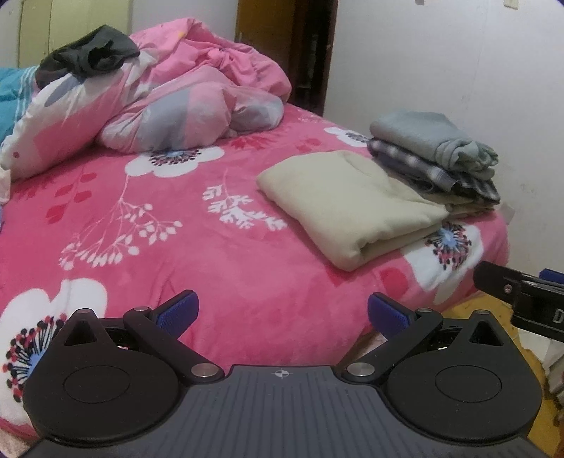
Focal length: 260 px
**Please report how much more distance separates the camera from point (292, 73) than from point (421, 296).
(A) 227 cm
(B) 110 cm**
(A) 227 cm

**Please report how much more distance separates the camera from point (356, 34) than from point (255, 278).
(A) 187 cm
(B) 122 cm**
(B) 122 cm

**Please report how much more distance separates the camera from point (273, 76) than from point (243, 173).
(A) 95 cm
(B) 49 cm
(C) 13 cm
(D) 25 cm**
(B) 49 cm

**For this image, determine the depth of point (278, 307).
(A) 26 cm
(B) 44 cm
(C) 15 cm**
(A) 26 cm

